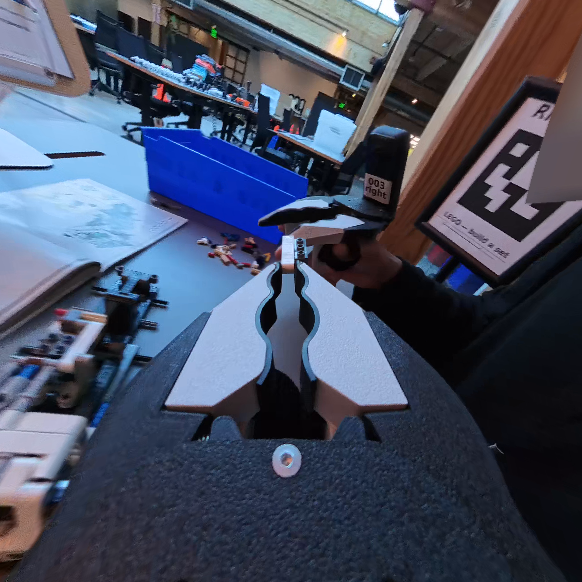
Judge whether the black-framed sign at pixel column 503, row 195 lies more than 86 cm away from the camera. Return JSON. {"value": false}
i need the depth for pixel column 229, row 391
[centimeters] Return JSON. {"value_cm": 6.7}
Estimate how far from the lens the small white sticker at pixel column 376, row 188 is. [centimeters] Return JSON. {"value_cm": 30.3}
Estimate, in the real 3D scene, the distance from the black-framed sign at pixel column 503, row 195 to pixel column 145, row 329. [centimeters] Return JSON. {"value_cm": 65.0}
